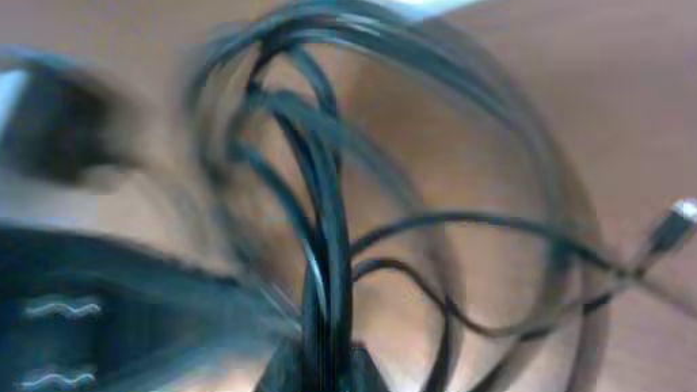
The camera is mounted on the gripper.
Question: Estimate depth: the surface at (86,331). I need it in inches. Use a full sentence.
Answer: From the viewpoint of this photo, the surface at (86,331) is 5.3 in away.

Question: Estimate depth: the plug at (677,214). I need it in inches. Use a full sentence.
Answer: From the viewpoint of this photo, the plug at (677,214) is 13.0 in away.

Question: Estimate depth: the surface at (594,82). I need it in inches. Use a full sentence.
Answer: From the viewpoint of this photo, the surface at (594,82) is 17.3 in away.

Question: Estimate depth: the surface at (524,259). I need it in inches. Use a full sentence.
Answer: From the viewpoint of this photo, the surface at (524,259) is 16.5 in away.

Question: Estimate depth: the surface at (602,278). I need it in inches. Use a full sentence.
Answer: From the viewpoint of this photo, the surface at (602,278) is 14.0 in away.

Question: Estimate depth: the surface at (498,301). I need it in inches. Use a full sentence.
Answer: From the viewpoint of this photo, the surface at (498,301) is 16.7 in away.

